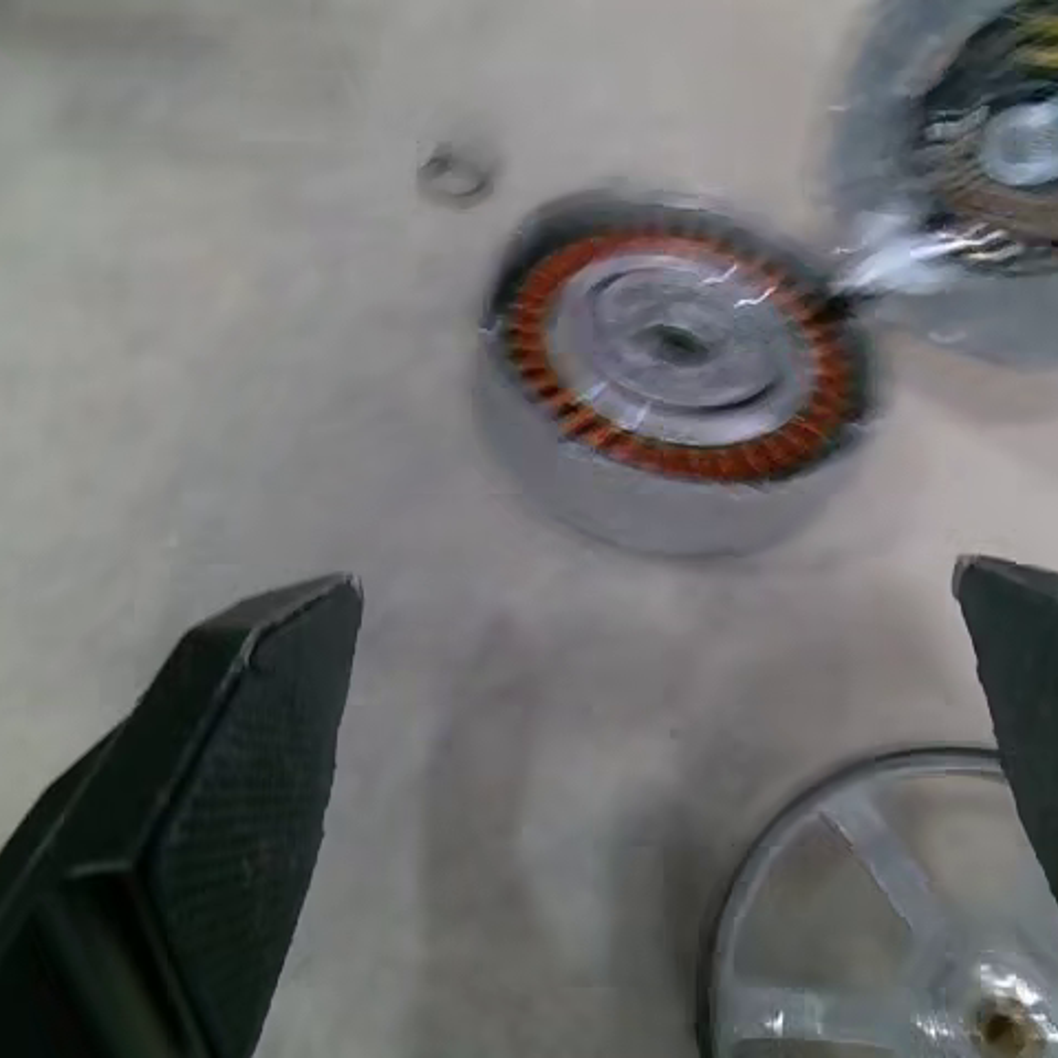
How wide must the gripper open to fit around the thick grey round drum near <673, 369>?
80 millimetres

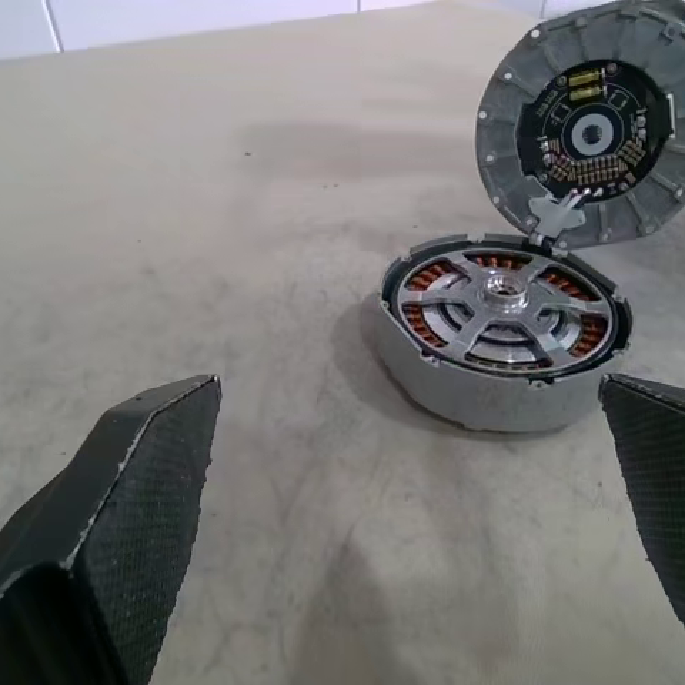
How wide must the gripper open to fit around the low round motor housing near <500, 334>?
82 millimetres

